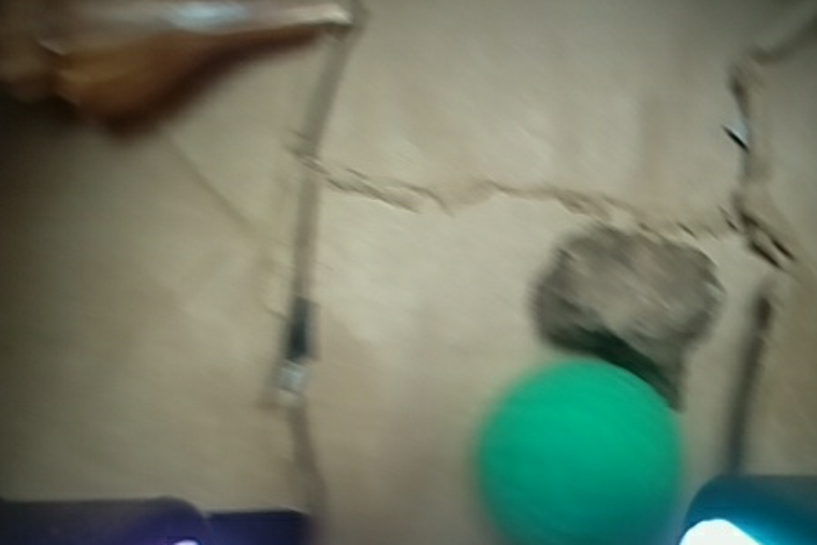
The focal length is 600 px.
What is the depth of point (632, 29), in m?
0.139
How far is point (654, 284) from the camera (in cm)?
11.3
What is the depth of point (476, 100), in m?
0.143
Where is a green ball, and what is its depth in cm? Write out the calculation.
Location: (580, 440)
Endpoints: (489, 418), (671, 509)
Span in pixels = √((671 - 489)² + (509 - 418)²) = 203 px
Actual span ≈ 3.8 cm
Depth = focal length × actual span / span in pixels = 600 × 3.8 / 203 = 11.2 cm
